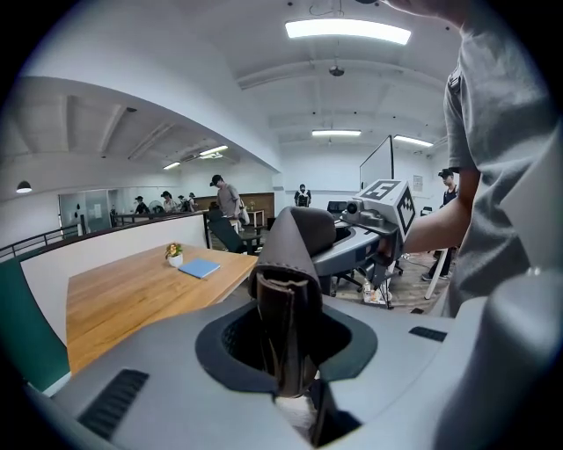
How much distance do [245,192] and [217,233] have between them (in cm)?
404.2

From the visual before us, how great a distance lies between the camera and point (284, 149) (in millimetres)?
4474

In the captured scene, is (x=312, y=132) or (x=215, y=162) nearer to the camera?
(x=312, y=132)

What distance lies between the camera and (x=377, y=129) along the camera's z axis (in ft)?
9.692

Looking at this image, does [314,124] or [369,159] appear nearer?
[369,159]

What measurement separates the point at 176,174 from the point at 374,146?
8.962 metres

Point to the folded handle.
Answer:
(287,290)

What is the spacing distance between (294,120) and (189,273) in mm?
4338

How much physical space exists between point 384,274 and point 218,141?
2641 mm

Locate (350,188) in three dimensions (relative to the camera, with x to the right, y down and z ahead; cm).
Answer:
(239.8, -126.9, 419.7)

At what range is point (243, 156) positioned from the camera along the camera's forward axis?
197.96 inches

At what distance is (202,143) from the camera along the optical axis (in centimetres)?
408.5

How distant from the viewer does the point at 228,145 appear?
218.2cm

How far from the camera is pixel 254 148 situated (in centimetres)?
276.2

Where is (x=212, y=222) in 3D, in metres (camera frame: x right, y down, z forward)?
(-0.875, -0.029, 1.580)

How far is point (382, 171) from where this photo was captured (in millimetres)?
1087

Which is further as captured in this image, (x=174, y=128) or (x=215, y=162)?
(x=215, y=162)

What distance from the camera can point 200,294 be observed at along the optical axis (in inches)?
18.52
